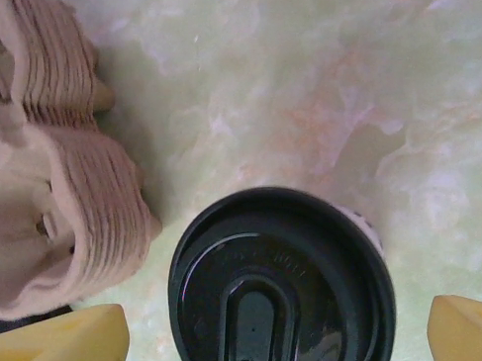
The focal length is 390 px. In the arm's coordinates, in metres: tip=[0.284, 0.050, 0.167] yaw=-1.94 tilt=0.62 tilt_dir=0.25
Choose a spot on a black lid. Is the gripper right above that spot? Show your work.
Black lid: pixel (281, 298)
Spot straight below the gripper: (315, 286)
Gap right in the picture ≈ -0.012 m
Gap up in the picture ≈ -0.003 m
Picture right, in the arm's axes = (cos(yaw), sin(yaw)) = (cos(-1.94), sin(-1.94)) = (-0.361, -0.933)
Picture up, in the arm's axes = (-sin(yaw), cos(yaw)) = (0.933, -0.361)
Move = gap right × picture right + gap up × picture up = -0.012 × (-0.361, -0.933) + (-0.003) × (0.933, -0.361) = (0.002, 0.012) m
New position = tip + move = (0.284, 0.050) + (0.002, 0.012) = (0.286, 0.062) m
Length of the move = √(0.002² + 0.012²) = 0.012 m
Lined up (within 0.02 m)? 0.012 < 0.02, so yes
